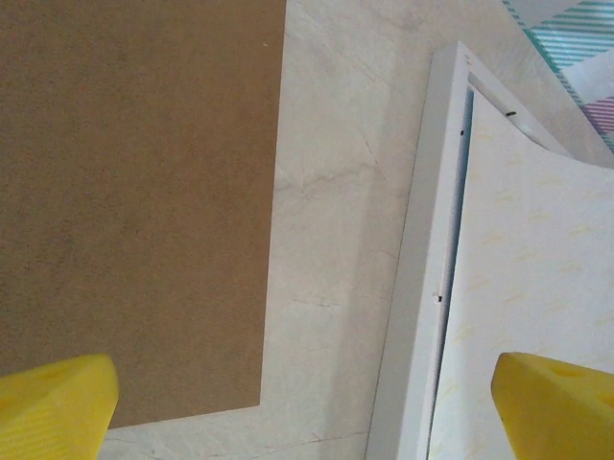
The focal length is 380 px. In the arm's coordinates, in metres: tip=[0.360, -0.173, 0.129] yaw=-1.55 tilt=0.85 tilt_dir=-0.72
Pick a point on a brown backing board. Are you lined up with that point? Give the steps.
Brown backing board: at (133, 192)
Going straight down, the gripper lands at: (165, 330)
Gap right in the image ~ -0.018 m
Gap up in the image ~ 0.064 m
Image right, in the arm's axes = (cos(yaw), sin(yaw)) = (cos(-1.55), sin(-1.55)) = (0.021, -1.000)
Image up, in the arm's axes = (-sin(yaw), cos(yaw)) = (1.000, 0.021)
Move = gap right * image right + gap up * image up = -0.018 * (0.021, -1.000) + 0.064 * (1.000, 0.021) = (0.064, 0.019) m
Target = tip + move = (0.360, -0.173) + (0.064, 0.019) = (0.424, -0.154) m
Length of the move = sqrt(0.064**2 + 0.019**2) = 0.067 m
Lined up (within 0.02 m)? 0.067 >= 0.02, so no
